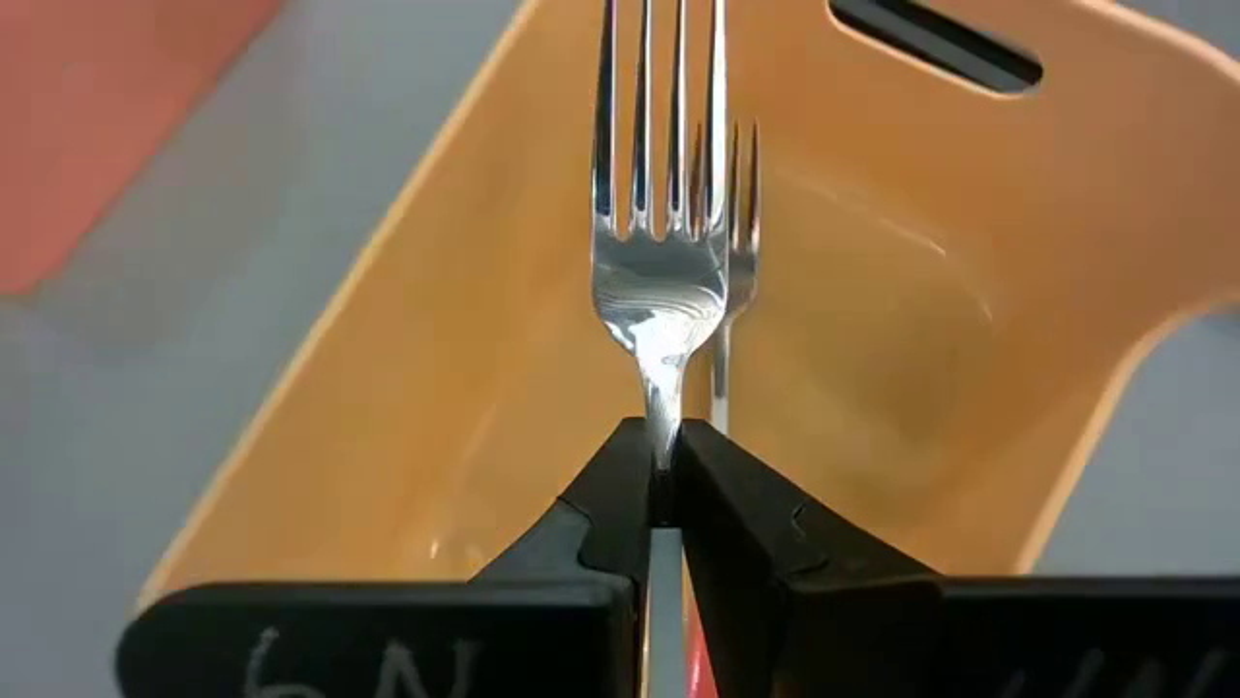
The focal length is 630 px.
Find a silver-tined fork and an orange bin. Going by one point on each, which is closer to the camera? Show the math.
Silver-tined fork: pixel (661, 278), depth: about 11.7 cm
Orange bin: pixel (1000, 239), depth: about 16.8 cm
Depths: 11.7 < 16.8
Answer: silver-tined fork
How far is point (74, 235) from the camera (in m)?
0.216
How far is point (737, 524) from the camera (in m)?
0.075
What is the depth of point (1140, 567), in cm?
16.5
